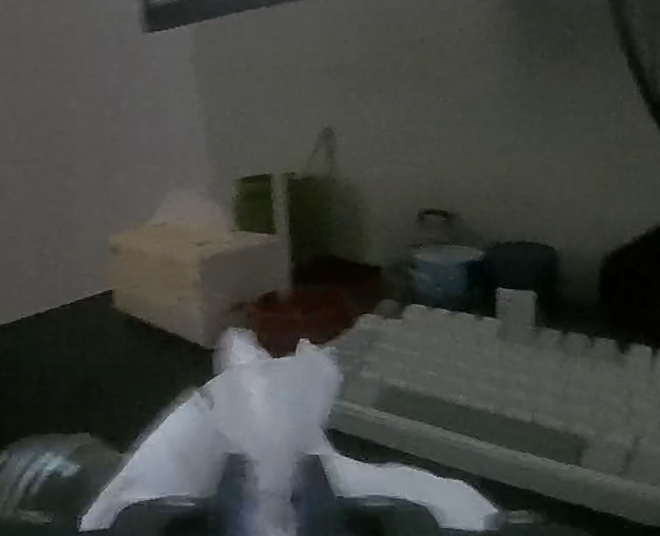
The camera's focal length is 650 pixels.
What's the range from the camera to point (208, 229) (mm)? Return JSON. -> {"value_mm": 527}
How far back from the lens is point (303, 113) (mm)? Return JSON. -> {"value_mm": 721}
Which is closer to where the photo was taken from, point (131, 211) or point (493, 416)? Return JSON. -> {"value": "point (493, 416)"}
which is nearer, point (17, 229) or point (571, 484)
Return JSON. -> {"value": "point (571, 484)"}
